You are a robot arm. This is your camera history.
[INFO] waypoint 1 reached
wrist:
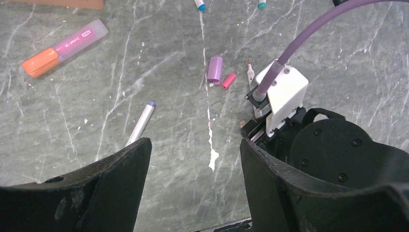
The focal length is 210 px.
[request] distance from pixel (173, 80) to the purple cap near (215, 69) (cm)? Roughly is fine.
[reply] They're about 7 cm apart.
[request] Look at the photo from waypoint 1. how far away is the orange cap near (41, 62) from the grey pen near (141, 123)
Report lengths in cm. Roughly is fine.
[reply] It's about 15 cm.
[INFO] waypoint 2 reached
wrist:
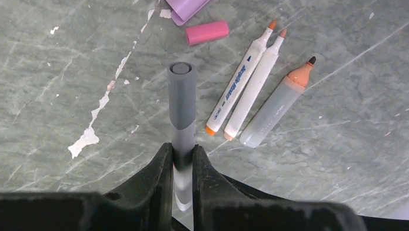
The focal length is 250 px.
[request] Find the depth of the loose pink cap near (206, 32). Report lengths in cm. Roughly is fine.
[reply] Roughly 18 cm.
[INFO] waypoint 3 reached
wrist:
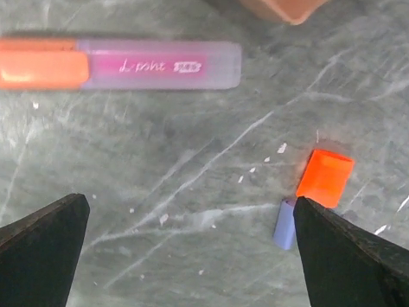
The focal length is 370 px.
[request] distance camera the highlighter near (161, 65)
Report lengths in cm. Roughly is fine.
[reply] Somewhere near 18 cm.
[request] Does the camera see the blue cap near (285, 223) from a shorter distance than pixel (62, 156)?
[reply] No
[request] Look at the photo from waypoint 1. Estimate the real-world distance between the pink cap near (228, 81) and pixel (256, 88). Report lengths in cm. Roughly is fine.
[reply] The distance is about 15 cm.
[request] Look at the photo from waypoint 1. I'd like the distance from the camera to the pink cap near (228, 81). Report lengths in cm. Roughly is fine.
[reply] I'd estimate 36 cm.
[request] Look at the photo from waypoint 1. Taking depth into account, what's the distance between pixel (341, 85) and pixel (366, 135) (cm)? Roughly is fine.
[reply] Estimated: 38 cm.
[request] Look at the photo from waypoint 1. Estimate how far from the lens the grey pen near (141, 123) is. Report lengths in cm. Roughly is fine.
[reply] It's 32 cm away.
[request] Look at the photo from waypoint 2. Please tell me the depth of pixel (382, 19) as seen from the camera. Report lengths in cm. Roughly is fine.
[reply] 23 cm.
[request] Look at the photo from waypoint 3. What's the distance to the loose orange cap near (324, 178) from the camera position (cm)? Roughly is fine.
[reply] Somewhere near 22 cm.
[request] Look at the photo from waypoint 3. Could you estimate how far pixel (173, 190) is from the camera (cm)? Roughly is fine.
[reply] 22 cm or so.
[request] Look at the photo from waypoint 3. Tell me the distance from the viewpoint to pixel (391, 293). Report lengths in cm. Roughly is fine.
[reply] Estimated at 7 cm.
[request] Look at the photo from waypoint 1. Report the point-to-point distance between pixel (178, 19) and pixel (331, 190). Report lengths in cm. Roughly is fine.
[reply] approx 34 cm
